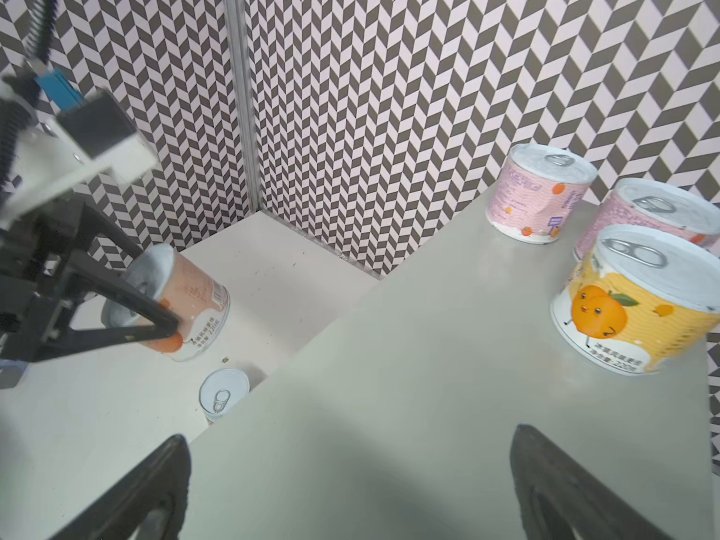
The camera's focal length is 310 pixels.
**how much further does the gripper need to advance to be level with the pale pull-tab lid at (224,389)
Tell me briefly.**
About 296 mm.

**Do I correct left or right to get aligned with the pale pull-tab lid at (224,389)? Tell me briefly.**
Looks like left.

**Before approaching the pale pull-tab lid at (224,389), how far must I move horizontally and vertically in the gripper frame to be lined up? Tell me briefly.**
Shift 172 mm left and 274 mm down.

